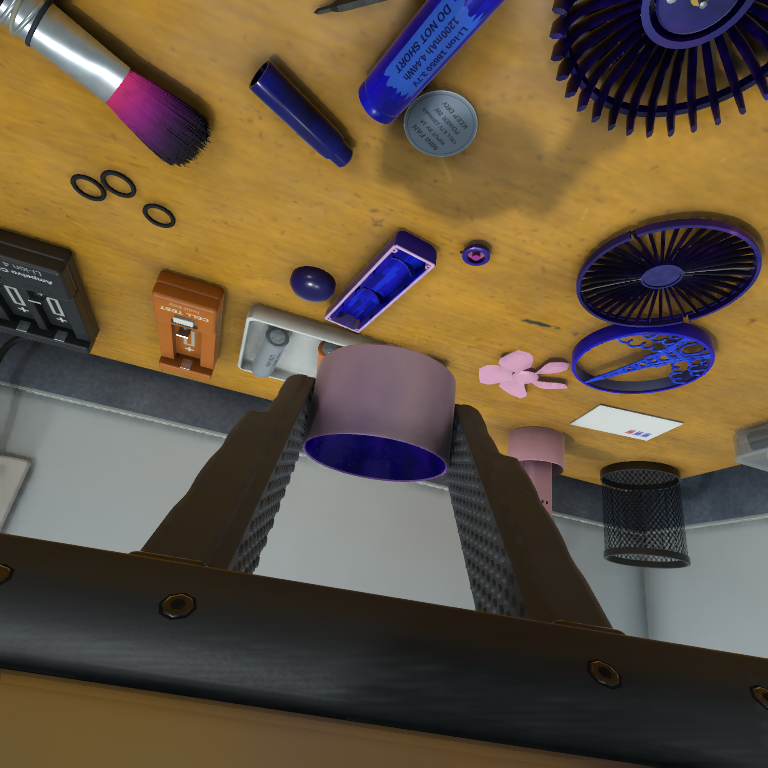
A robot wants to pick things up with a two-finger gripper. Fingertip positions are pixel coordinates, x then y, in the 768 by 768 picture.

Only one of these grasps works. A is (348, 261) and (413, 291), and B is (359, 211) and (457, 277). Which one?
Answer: A

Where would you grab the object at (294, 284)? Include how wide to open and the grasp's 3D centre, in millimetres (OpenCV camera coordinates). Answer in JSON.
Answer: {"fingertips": [[340, 266], [409, 298]], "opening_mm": 51, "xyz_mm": [-5, -64, 321]}

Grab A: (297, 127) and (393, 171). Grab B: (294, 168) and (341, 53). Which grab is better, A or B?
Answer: B

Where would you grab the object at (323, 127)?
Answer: [[285, 134], [333, 88]]

